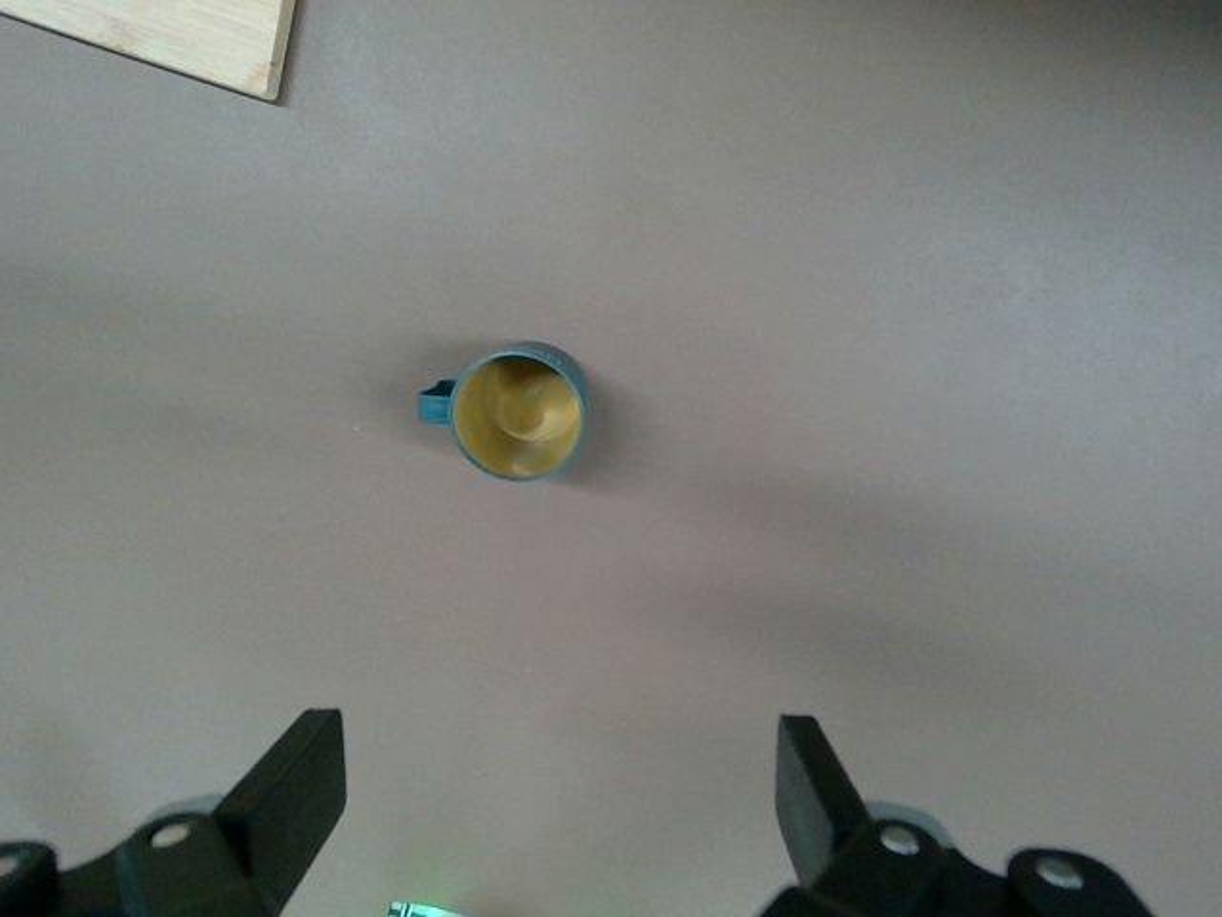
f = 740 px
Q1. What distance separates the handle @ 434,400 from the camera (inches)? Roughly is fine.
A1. The depth is 18 in.

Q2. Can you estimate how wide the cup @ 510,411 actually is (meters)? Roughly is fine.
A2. Best guess: 0.09 m.

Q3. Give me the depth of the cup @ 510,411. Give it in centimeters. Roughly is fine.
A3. 54 cm, roughly.

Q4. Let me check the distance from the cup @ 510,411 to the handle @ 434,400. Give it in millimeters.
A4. 91 mm

